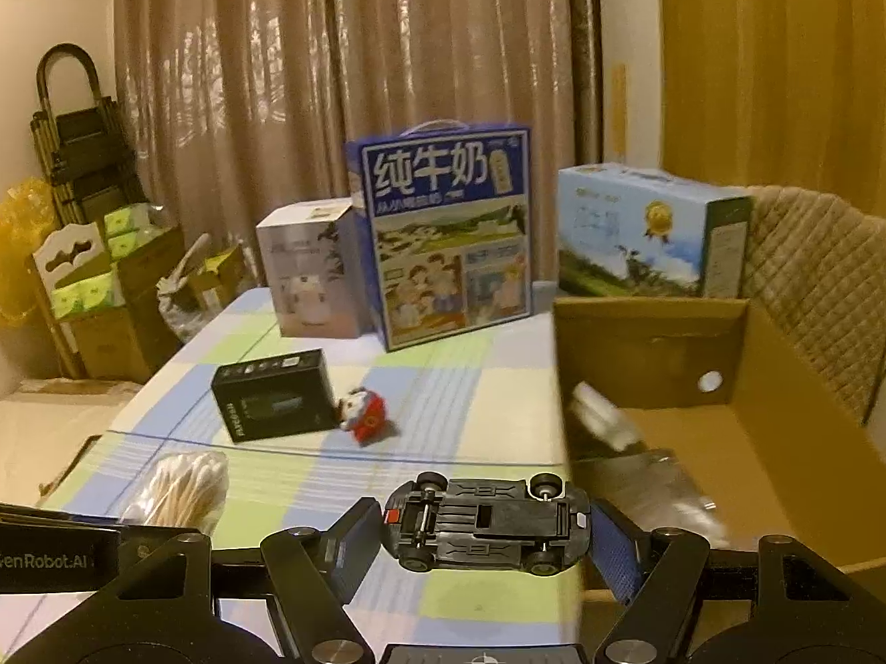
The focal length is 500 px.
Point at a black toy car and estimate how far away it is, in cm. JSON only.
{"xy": [438, 522], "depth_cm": 13.4}
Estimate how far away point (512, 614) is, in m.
0.335
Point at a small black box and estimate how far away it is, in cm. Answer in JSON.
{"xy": [282, 395], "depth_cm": 49.8}
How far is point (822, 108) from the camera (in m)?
0.606
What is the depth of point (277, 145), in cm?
152.6
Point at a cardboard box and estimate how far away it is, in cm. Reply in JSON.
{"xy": [650, 232], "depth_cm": 61.5}
